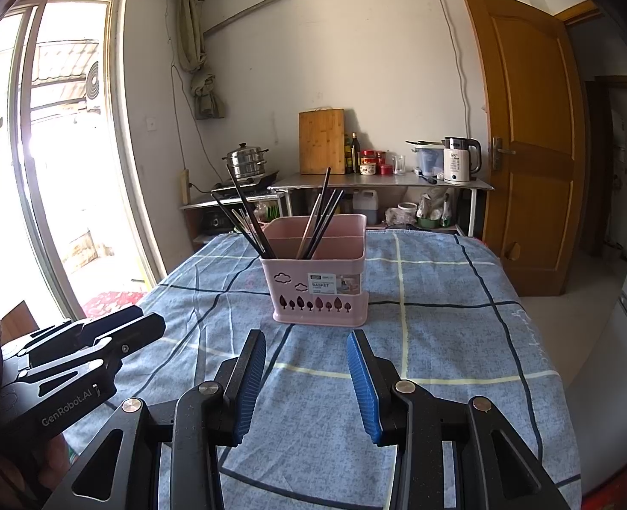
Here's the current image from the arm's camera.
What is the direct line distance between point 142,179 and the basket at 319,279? From point 142,179 to the basket at 319,279 it is 1.427 m.
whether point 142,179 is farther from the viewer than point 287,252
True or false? true
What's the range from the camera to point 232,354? In camera coordinates, point 232,354 has a depth of 0.341 m.
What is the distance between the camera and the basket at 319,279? In camera coordinates, the basket at 319,279 has a depth of 0.357 m.
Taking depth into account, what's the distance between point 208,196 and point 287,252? Measured in 3D, the distance from point 208,196 to point 287,252 is 1.477 m.
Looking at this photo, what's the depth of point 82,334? The photo places point 82,334 at a depth of 0.125 m.
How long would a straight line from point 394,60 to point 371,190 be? Taking depth into account, point 394,60 and point 371,190 are 0.917 m apart.
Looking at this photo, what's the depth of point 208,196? The photo places point 208,196 at a depth of 1.654 m.
